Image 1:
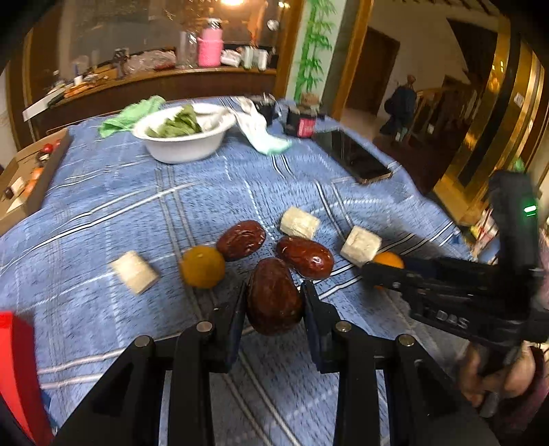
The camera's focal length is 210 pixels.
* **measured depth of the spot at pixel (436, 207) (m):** 0.267
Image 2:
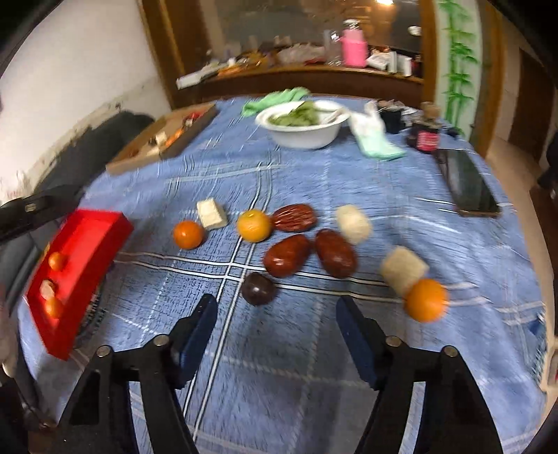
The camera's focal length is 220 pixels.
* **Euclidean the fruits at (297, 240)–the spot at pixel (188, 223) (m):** 0.117
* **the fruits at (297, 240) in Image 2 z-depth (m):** 0.178
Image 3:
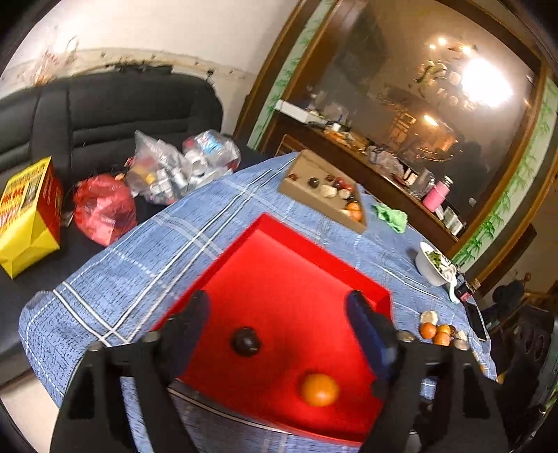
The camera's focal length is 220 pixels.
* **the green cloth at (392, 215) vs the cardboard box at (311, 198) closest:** cardboard box
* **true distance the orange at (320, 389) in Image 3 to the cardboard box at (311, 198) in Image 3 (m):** 0.331
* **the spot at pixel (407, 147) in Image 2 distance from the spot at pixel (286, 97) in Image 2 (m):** 0.329
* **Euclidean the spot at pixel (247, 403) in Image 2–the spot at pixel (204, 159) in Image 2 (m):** 0.352
